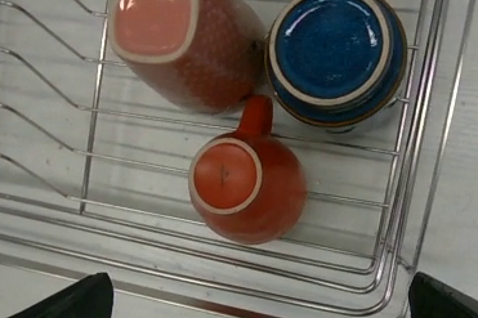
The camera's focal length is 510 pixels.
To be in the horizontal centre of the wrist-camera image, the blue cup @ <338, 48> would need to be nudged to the left.
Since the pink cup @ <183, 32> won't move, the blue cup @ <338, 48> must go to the left in the image to meet it.
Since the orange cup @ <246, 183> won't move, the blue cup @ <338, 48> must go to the left in the image to meet it.
